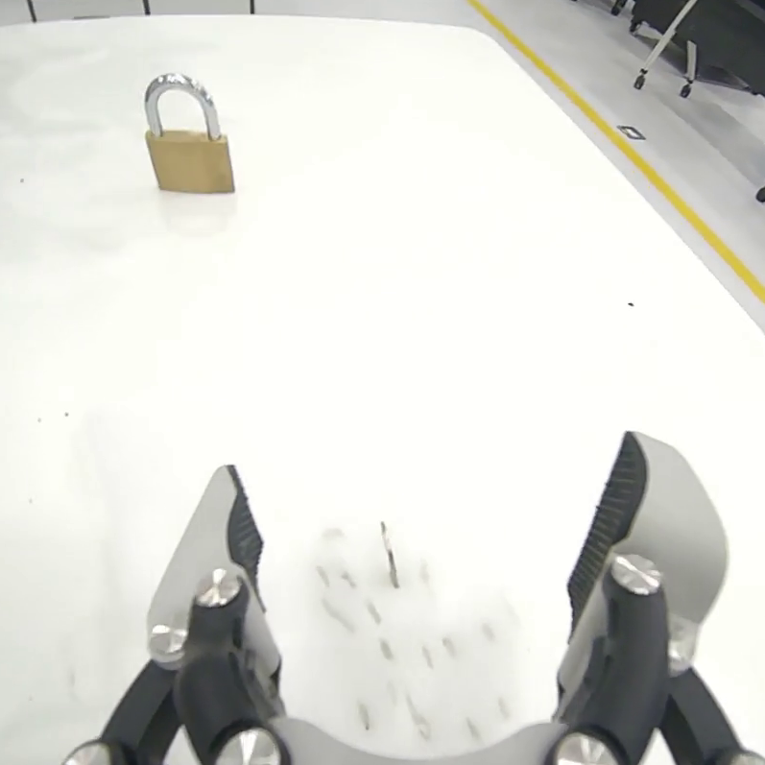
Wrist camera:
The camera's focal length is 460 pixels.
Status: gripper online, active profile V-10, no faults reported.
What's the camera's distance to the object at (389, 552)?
Around 0.190 meters.
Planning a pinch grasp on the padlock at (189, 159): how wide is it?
Something like 0.044 meters.
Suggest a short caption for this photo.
Gripper facing a lone padlock
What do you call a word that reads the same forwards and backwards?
It is called a palindrome.
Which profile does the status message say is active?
V-10
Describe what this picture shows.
An open two-fingered gripper is over a scuffed white tabletop with a brass-coloured padlock standing farther back.
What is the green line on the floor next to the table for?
The line on the floor is yellow, not green, and the photo doesn't show what it is for.
